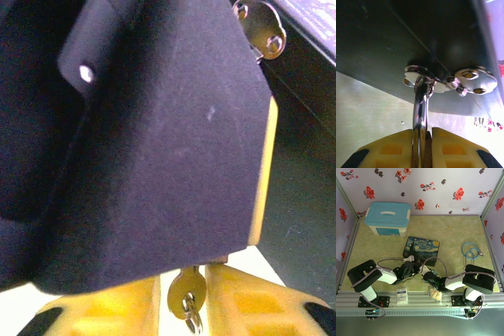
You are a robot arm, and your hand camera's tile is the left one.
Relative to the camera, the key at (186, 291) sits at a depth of 9 cm.
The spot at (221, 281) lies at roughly 7 cm from the camera.
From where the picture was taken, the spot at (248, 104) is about 5 cm away.
